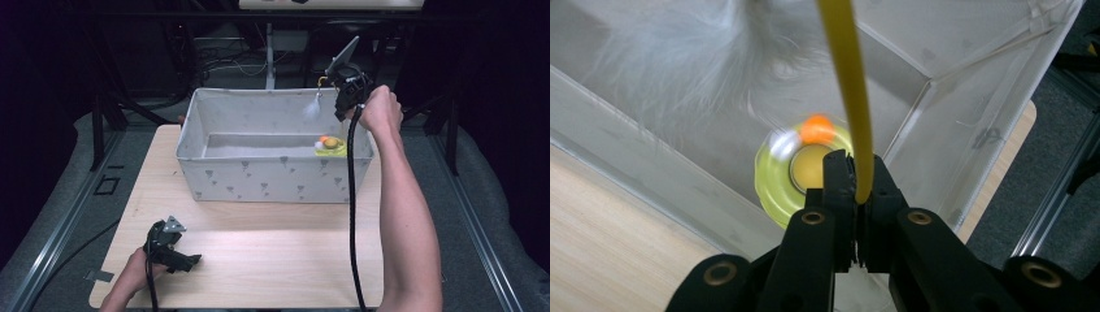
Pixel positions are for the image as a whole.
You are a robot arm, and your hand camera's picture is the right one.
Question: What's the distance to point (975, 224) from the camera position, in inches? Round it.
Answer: 15in

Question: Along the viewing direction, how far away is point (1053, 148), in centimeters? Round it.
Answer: 108cm

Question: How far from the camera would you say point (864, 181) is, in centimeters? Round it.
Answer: 8cm

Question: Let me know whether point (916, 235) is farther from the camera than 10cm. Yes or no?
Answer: no

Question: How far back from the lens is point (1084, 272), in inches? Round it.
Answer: 43in

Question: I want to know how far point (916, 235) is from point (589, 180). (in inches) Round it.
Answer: 16in

